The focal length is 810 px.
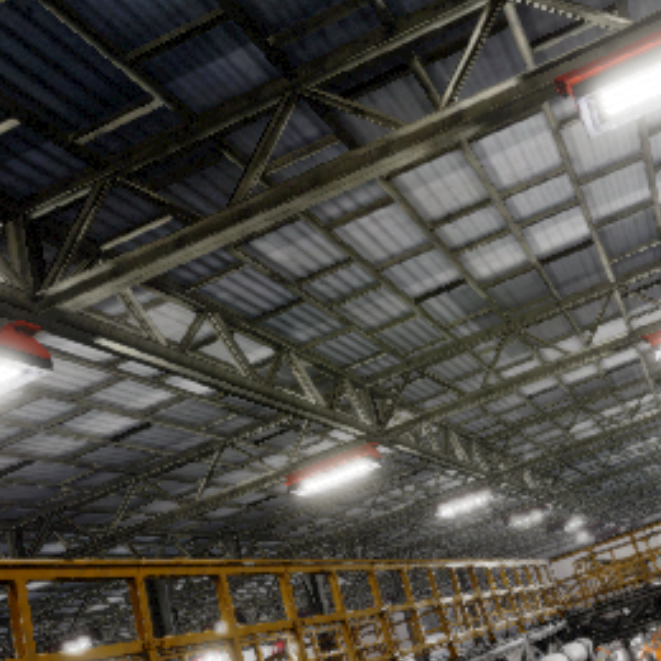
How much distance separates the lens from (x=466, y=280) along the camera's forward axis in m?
11.7

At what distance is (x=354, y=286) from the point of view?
36.8 ft

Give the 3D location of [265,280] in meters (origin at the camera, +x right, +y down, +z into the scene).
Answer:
(-0.68, -0.59, 10.54)

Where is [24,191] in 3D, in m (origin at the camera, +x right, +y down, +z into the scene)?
(-2.58, -1.21, 8.05)

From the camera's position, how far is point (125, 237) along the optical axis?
29.2ft

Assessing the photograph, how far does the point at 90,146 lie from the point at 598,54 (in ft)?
14.3

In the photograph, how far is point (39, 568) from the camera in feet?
16.9

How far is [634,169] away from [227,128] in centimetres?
531

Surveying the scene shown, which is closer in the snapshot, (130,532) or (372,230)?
(372,230)

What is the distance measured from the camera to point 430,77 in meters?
7.62

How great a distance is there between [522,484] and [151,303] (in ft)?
53.5

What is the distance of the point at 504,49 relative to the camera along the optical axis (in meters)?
7.44

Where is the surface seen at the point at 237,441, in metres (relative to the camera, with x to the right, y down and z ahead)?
(-1.53, 2.07, 15.60)

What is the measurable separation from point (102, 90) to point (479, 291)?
21.6 feet

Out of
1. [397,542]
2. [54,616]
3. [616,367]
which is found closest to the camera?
[616,367]

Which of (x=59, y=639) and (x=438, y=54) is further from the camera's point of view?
(x=59, y=639)

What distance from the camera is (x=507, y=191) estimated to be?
9.72 metres

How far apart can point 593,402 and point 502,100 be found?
50.3ft

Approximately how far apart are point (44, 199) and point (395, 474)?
15.5m

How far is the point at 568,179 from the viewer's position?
386 inches

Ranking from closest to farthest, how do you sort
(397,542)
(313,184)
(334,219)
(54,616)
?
1. (313,184)
2. (334,219)
3. (54,616)
4. (397,542)

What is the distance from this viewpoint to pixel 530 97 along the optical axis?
20.3 feet
